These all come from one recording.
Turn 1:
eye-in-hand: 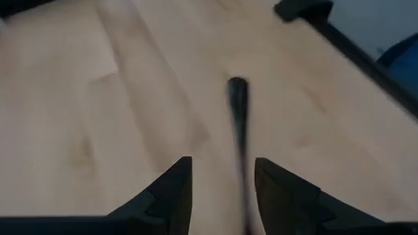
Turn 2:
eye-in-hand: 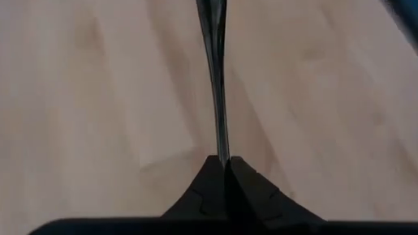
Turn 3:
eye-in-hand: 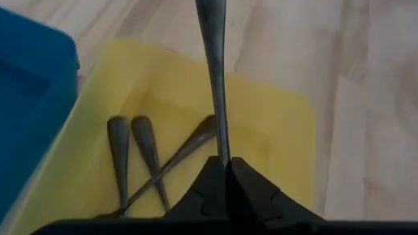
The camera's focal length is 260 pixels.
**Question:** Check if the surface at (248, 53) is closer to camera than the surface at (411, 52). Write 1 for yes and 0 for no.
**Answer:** 1

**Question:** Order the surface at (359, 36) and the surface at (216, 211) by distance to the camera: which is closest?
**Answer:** the surface at (216, 211)

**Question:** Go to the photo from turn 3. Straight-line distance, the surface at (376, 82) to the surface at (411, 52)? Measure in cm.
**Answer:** 11.9cm

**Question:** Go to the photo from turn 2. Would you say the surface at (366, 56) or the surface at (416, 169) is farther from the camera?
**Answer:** the surface at (366, 56)

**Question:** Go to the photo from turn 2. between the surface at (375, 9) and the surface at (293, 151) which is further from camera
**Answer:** the surface at (375, 9)

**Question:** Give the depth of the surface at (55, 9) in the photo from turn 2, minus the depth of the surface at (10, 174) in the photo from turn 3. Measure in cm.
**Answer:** 2.8cm

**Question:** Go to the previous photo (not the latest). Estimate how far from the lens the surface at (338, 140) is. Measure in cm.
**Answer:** 18.7cm

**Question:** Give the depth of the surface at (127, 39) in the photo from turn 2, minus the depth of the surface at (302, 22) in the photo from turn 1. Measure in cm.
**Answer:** -7.2cm

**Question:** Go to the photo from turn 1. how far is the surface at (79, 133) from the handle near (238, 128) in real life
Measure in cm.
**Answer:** 13.7cm

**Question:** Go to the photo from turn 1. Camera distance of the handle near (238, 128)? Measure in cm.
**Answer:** 21.5cm

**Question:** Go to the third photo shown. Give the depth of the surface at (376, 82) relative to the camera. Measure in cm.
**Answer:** 37.9cm

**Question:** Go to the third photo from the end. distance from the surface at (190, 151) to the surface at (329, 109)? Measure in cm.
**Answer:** 11.9cm

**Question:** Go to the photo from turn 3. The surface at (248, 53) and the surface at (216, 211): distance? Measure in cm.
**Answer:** 29.6cm

